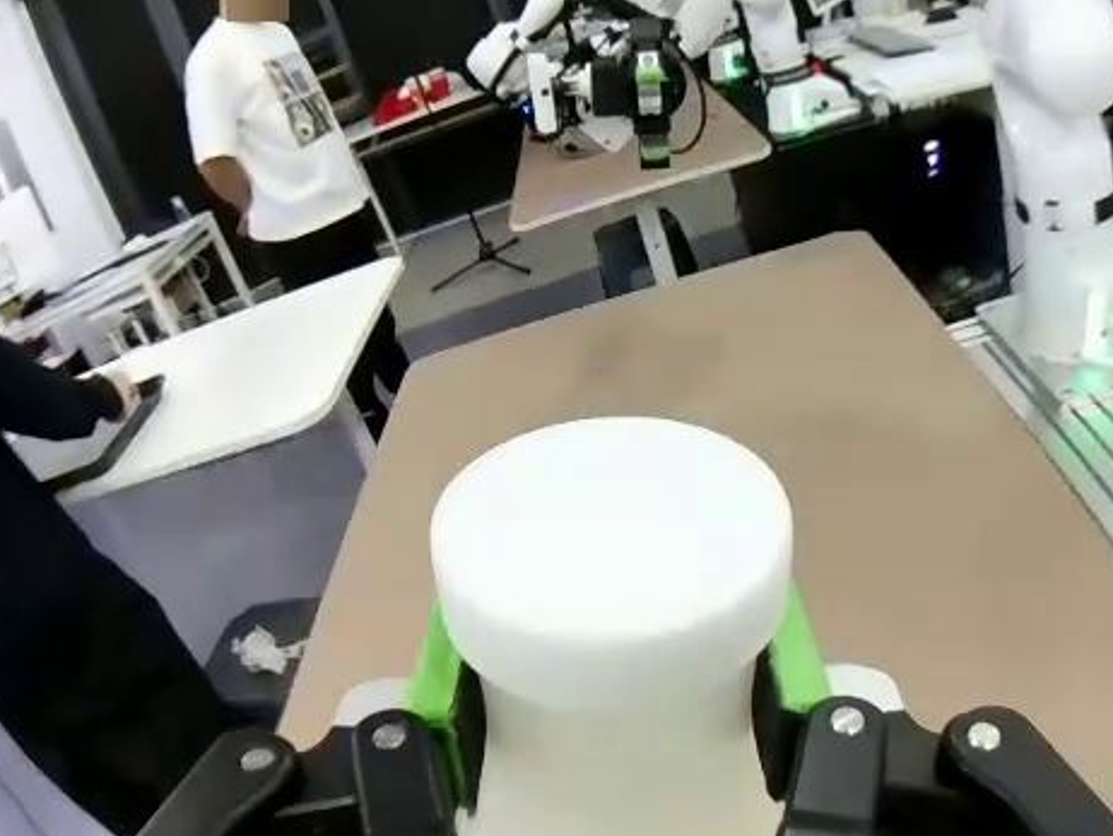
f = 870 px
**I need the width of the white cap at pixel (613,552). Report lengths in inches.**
roughly 2 in

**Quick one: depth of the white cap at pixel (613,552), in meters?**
roughly 0.11 m

